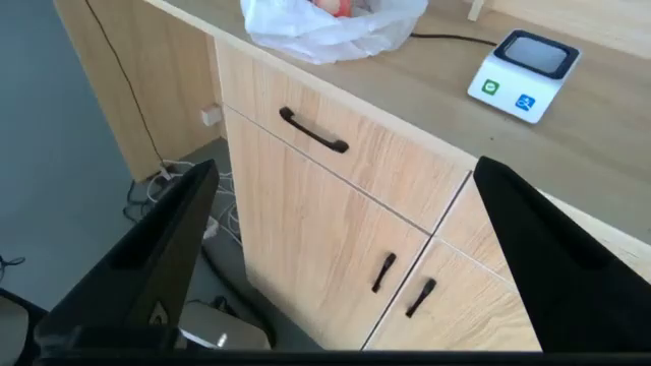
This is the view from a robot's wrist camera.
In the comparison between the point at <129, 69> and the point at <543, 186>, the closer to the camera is the point at <543, 186>.
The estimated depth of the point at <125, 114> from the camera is 48.6 in.
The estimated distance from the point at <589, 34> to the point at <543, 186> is 14.6 in.
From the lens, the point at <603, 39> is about 20.6 in away.
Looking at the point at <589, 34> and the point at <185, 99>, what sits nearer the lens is the point at <589, 34>.
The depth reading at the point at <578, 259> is 3.1 in.
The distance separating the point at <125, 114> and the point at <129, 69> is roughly 6.9 in.
